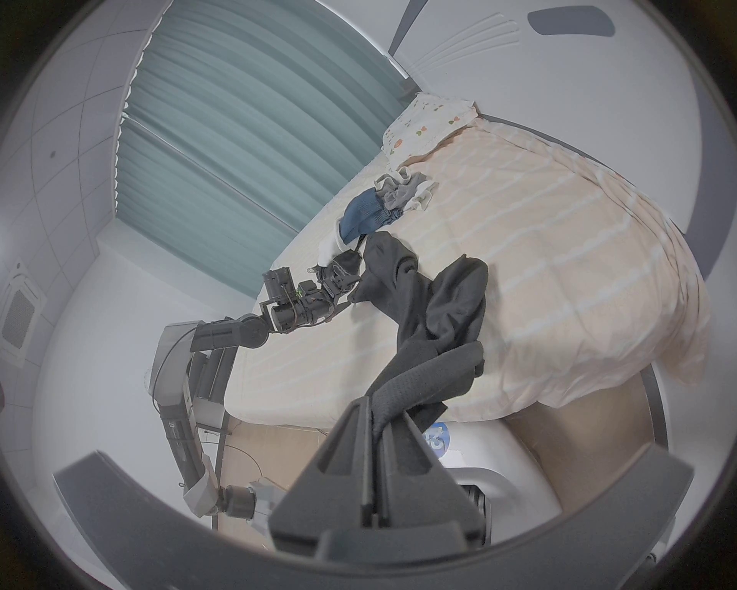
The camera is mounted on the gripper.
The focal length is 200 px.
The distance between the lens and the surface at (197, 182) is 57.9 in.
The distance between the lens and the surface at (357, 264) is 24.6 in.
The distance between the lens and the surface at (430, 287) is 13.8 in.
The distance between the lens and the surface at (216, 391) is 80.4 in.
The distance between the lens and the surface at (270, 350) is 34.5 in.
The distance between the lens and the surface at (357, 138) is 53.2 in.
